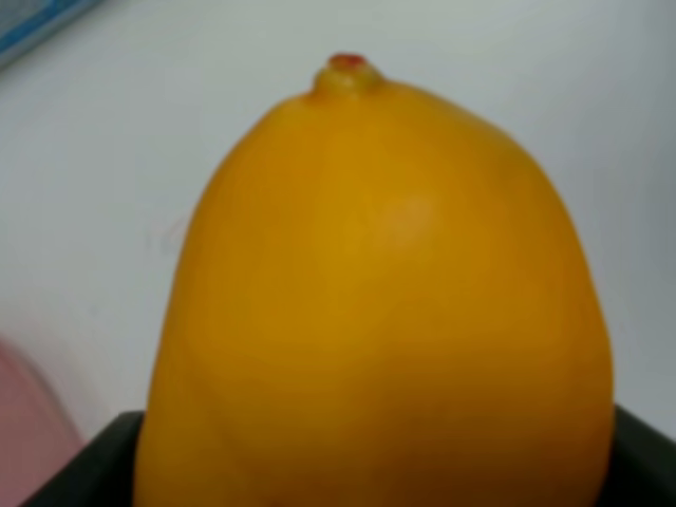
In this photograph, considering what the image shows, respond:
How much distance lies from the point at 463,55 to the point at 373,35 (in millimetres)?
34

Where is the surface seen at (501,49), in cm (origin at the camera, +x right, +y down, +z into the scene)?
(5.7, -7.6, 23.4)

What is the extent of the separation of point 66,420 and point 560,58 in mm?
238

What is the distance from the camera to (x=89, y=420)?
0.864 ft

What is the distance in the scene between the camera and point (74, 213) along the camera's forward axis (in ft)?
0.852

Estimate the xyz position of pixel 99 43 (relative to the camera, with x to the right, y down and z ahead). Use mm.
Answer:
(-96, -84, 255)

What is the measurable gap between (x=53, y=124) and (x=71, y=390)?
108 millimetres

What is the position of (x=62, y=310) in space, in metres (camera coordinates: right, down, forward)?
(-0.114, 0.021, 0.262)

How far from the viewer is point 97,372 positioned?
0.859ft

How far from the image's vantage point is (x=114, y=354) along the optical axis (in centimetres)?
26.0

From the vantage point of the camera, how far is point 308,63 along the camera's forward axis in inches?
9.57

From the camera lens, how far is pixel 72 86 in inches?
10.11

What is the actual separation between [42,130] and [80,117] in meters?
0.017

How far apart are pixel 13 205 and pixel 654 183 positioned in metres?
0.246

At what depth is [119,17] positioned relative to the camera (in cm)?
25.3

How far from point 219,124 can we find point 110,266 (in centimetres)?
7.2

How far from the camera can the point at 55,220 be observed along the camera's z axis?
26.1 centimetres

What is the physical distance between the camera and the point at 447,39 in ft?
0.775
